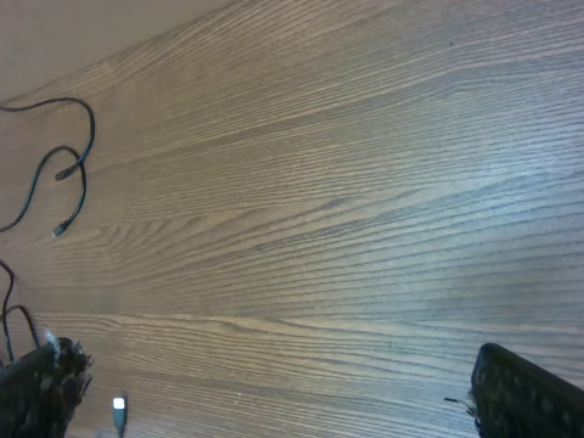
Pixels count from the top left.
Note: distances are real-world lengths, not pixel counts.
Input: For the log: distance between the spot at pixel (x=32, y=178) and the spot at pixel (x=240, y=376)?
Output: Roughly 50.4 cm.
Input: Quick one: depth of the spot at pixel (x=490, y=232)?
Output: Roughly 33.4 cm.
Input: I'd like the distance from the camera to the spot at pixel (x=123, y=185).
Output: Roughly 54.8 cm.
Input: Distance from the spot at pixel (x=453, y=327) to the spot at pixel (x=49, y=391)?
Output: Roughly 33.0 cm.
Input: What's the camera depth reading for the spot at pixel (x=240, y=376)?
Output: Roughly 43.9 cm.
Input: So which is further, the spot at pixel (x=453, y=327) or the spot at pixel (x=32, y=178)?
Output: The spot at pixel (x=32, y=178).
